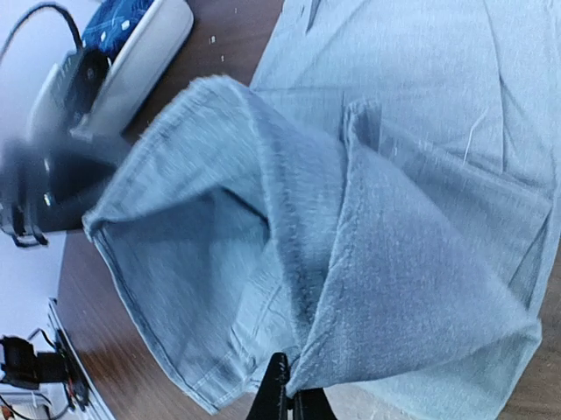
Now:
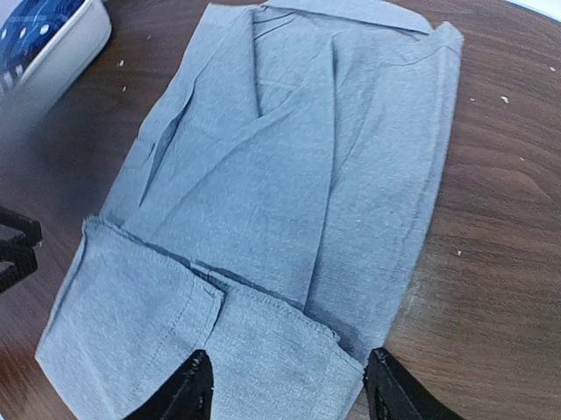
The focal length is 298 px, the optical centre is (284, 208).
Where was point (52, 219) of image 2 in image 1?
hidden
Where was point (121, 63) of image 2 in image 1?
[212, 39]
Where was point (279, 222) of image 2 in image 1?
[426, 133]
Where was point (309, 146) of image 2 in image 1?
[438, 56]
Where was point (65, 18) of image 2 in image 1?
[144, 10]
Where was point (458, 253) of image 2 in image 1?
out of view
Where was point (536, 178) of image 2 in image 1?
out of view
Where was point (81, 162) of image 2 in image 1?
hidden
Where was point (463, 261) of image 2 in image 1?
out of view
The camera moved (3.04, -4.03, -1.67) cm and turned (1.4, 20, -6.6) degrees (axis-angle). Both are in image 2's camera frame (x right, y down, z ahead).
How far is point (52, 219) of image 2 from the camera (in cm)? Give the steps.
Match in image 1: hidden, so can't triangulate
Depth: about 25.7 cm
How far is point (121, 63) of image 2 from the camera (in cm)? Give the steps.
Match in image 1: (212, 39)
Lens distortion: too large to triangulate
Depth: about 30.1 cm
